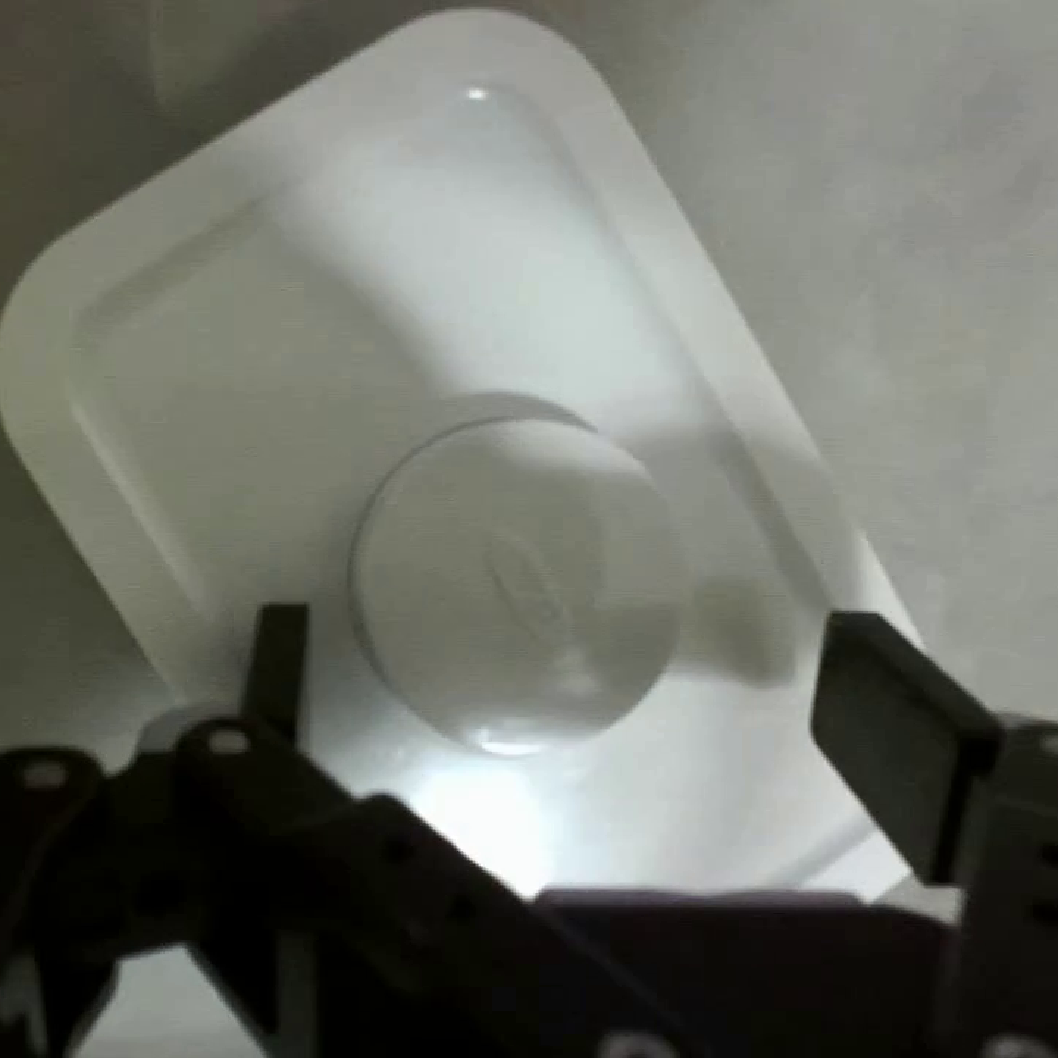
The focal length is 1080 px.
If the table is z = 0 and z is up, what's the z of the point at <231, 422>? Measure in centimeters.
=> 3.6 centimeters
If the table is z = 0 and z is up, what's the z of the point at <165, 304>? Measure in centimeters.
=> 3.6 centimeters
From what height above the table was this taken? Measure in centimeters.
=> 19.8 centimeters
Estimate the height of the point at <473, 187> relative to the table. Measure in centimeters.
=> 3.9 centimeters
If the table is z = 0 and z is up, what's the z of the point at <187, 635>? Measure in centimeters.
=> 3.7 centimeters
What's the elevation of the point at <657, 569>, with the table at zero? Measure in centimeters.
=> 4.6 centimeters
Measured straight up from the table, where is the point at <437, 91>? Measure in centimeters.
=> 4.0 centimeters
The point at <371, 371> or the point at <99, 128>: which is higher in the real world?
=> the point at <371, 371>
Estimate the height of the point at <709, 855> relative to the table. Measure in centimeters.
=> 2.9 centimeters
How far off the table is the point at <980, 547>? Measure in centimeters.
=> 0.0 centimeters
